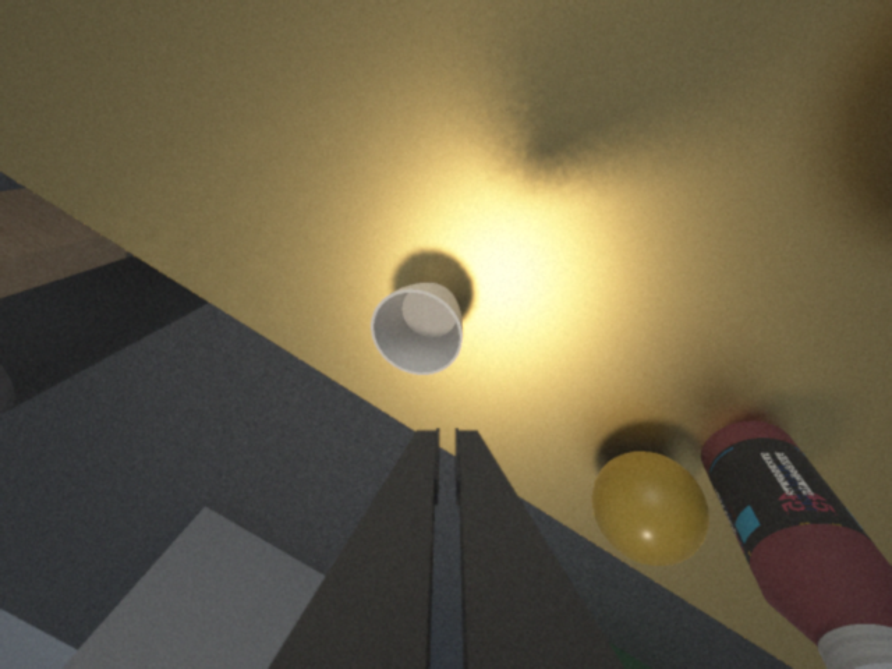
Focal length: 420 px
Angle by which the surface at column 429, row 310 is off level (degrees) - 0°
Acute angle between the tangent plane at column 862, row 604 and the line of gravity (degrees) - 27°
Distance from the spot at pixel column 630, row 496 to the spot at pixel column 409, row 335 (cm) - 15.5 cm
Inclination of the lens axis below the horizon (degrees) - 61°
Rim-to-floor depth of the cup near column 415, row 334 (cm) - 3.0 cm
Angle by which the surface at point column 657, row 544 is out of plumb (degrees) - 79°
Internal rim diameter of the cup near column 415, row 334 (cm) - 4.8 cm
